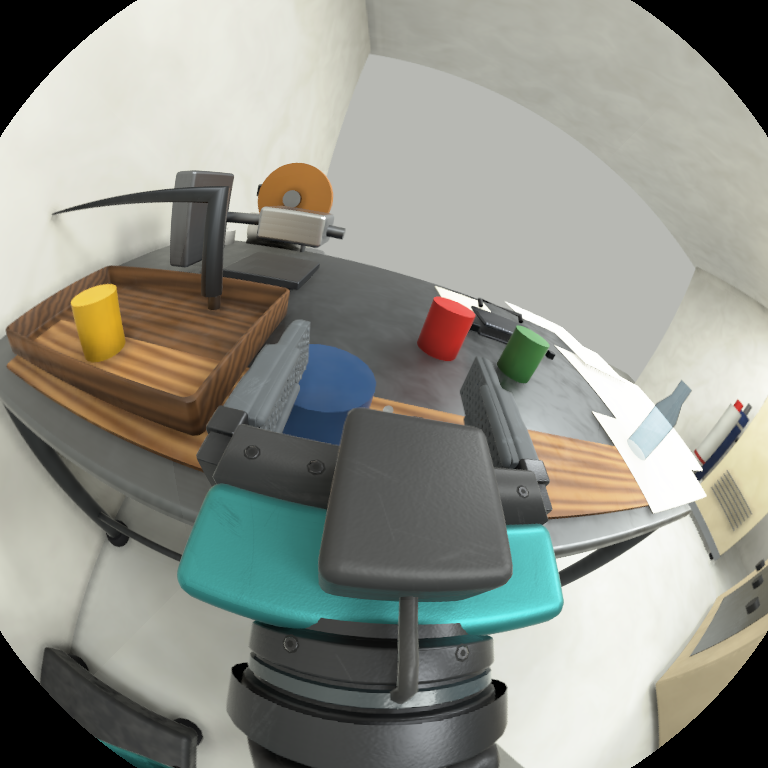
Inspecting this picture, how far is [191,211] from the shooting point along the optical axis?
409 millimetres

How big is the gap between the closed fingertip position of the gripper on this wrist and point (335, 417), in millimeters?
51

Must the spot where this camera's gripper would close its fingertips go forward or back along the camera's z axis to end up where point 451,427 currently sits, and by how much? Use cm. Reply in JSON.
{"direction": "back", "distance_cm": 10.1}

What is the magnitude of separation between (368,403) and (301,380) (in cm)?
4.8

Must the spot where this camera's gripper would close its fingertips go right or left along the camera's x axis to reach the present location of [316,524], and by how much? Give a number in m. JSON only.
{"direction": "left", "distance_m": 0.019}

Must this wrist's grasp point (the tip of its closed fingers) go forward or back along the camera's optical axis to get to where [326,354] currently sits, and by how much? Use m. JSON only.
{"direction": "forward", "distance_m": 0.057}

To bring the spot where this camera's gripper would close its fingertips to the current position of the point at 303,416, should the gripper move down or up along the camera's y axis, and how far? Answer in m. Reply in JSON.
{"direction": "down", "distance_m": 0.035}

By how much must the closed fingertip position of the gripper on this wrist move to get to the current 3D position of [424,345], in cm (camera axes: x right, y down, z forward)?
(6.8, -5.3, 32.2)

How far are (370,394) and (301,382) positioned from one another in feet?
0.157

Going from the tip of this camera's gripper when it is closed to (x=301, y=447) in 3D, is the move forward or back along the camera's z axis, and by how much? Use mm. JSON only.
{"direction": "back", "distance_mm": 87}

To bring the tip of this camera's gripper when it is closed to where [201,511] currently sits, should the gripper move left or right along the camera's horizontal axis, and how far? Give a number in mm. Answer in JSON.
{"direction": "left", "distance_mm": 46}

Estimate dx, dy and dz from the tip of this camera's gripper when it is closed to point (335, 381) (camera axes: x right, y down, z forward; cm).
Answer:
(-3.8, 1.3, 3.3)

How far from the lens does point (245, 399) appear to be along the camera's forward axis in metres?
0.091

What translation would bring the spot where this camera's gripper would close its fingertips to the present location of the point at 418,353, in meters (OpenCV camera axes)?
(0.056, -0.038, 0.316)

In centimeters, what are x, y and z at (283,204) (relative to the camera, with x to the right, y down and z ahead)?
(-28.1, -50.2, 62.1)

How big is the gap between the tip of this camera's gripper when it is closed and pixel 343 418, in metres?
0.050

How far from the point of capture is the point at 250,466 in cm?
6.2

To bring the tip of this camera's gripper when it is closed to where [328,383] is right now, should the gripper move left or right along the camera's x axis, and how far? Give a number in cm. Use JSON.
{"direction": "left", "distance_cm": 4.2}

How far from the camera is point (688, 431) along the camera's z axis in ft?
8.477

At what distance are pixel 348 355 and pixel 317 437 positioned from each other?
7.5 cm
